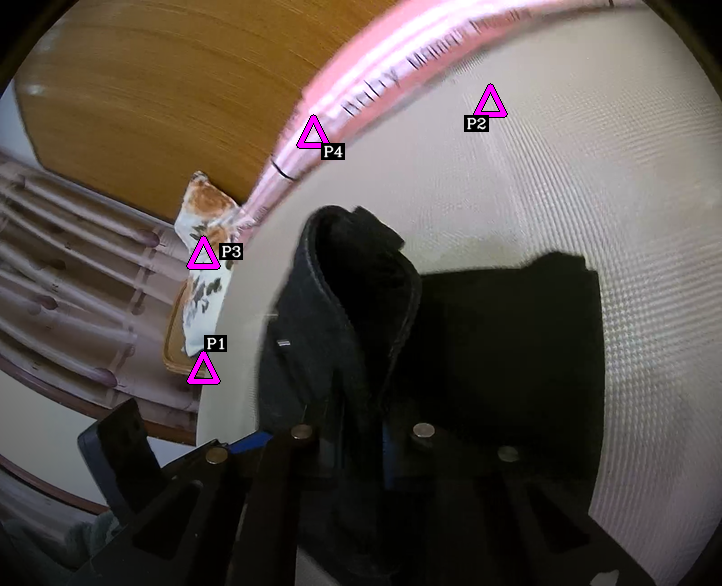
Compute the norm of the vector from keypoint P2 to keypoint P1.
114.3 cm
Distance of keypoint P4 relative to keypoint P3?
76.1 cm
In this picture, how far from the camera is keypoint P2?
17.2 cm
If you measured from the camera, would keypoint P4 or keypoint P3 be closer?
keypoint P4
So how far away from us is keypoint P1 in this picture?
95.1 cm
